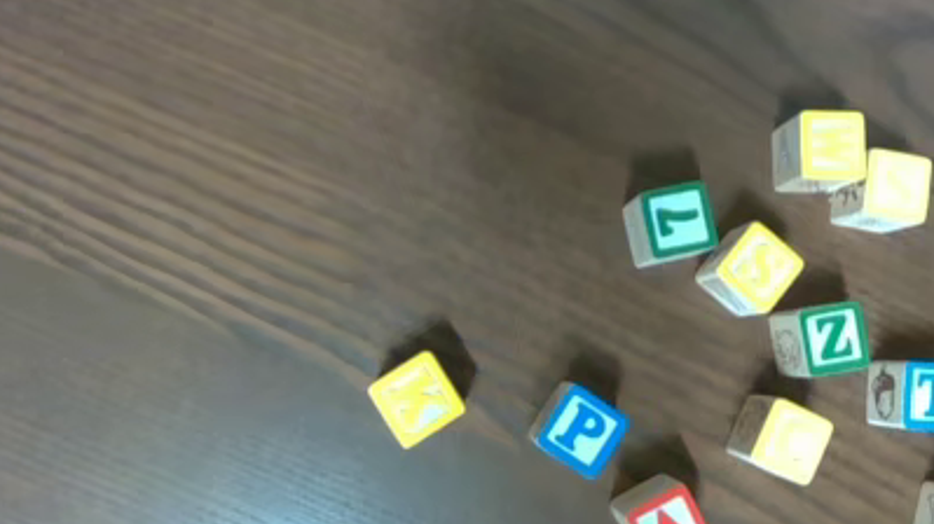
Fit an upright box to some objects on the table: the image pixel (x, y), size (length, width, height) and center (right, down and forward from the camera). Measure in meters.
- yellow letter block: [778, 436], [0.034, 0.031, 0.031], [0.139, 0.079, 0.332] m
- yellow letter block: [750, 272], [0.034, 0.033, 0.031], [0.125, 0.004, 0.341] m
- yellow letter block: [815, 150], [0.034, 0.031, 0.032], [0.160, -0.049, 0.349] m
- yellow letter block: [895, 195], [0.034, 0.033, 0.031], [0.192, -0.031, 0.348] m

